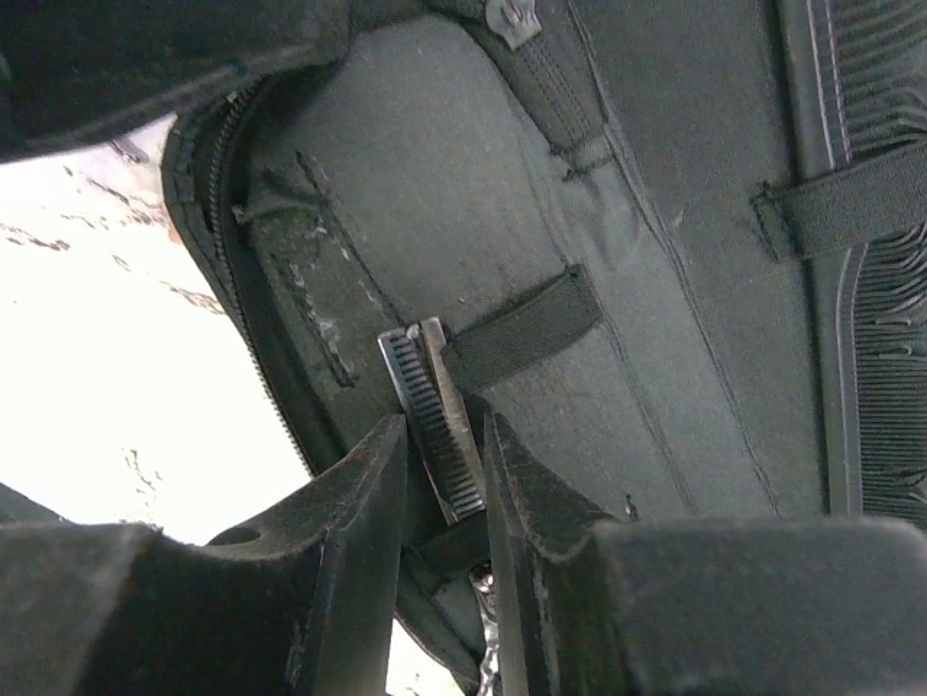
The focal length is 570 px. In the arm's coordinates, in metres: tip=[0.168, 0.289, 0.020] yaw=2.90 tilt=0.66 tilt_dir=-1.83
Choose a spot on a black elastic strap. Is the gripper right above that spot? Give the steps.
Black elastic strap: pixel (874, 199)
Going straight down, the gripper lands at: (444, 421)
Error right in the image ≈ 0.087 m
Error up in the image ≈ 0.056 m
Image right, in the arm's axes = (cos(yaw), sin(yaw)) = (cos(2.90), sin(2.90)) = (-0.971, 0.239)
Image up, in the arm's axes = (-sin(yaw), cos(yaw)) = (-0.239, -0.971)
Move = error right × image right + error up × image up = 0.087 × (-0.971, 0.239) + 0.056 × (-0.239, -0.971) = (-0.098, -0.034) m
Goal = tip + move = (0.168, 0.289) + (-0.098, -0.034) = (0.070, 0.255) m
Distance to move = √((-0.098)² + (-0.034)²) = 0.104 m
Lined up (within 0.02 m)? 0.104 ≥ 0.02, so no
